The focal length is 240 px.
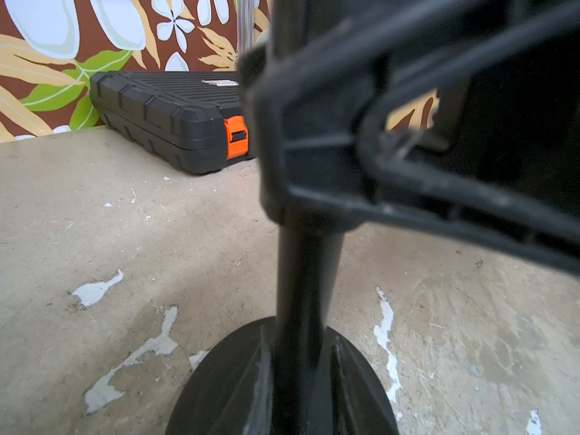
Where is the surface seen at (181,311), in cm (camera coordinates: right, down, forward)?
(-7.6, 6.2, 17.7)

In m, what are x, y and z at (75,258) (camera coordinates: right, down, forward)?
(-0.172, 0.030, 0.208)

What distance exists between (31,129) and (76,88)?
91mm

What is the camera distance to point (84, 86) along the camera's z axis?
44.1 cm

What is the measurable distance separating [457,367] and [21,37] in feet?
2.058

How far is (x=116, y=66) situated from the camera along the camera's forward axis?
469mm

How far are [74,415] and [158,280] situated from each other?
82 mm

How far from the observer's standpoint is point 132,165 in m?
0.339

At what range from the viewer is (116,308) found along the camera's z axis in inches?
6.92

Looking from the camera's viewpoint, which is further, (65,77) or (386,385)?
(65,77)

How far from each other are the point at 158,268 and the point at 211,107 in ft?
0.639

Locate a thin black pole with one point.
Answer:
(299, 286)

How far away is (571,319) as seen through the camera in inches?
7.83

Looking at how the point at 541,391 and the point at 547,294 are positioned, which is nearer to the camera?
the point at 541,391

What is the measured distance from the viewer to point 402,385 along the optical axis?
0.150 meters

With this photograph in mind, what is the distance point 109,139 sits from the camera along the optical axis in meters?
0.397

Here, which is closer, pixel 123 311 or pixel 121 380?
pixel 121 380

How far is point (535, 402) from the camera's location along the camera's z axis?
147mm
